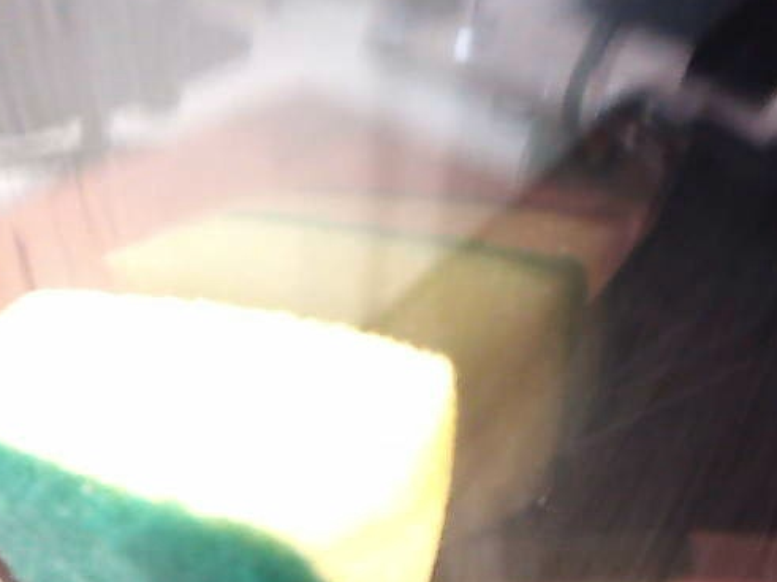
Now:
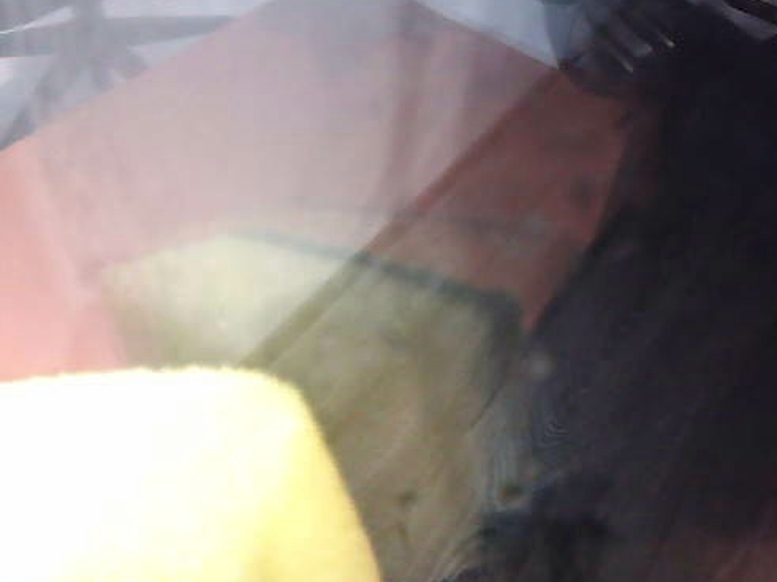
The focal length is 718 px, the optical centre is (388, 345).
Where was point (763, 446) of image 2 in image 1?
[666, 481]
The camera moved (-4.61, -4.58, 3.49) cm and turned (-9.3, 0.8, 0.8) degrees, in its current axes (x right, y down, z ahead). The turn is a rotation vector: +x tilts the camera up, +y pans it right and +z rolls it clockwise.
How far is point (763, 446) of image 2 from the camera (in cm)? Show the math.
In image 1: (666, 481)
Lens distortion: small
Corrected for the turn = (666, 481) rotated by (9.3, -0.8, -0.8) degrees = (651, 359)
Shift in x = 651 - 763 = -112 px
Pixels from centre = 651 - 388 = 263 px
Depth = (focal length × move right - pixels from centre × move ahead) / shift = (718 × (-4.61) - 263 × 3.49) / (-112) = (-3309.98 - 917.87) / (-112) = -4227.85 / (-112) = 37.7 cm
